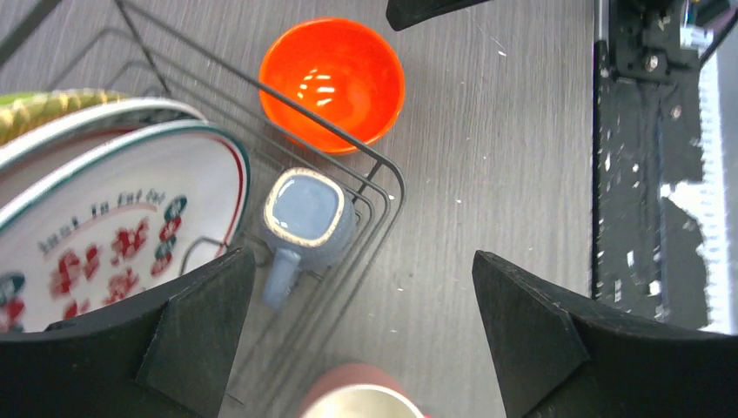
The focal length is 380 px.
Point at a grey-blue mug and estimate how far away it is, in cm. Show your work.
Pixel: (308, 217)
Opposite edges: (263, 238), (352, 238)
Apparent size = 352 − 263 = 89 px
True size ≈ 5.4 cm
Depth = focal length × true size / apparent size = 380 × 5.4 / 89 = 23.1 cm
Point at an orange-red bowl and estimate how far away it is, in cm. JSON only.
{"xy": [332, 65], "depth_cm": 31.8}
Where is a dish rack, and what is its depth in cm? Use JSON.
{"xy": [280, 372], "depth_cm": 30.1}
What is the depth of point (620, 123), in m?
0.371
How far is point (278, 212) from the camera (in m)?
0.213
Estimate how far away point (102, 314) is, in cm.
8.3
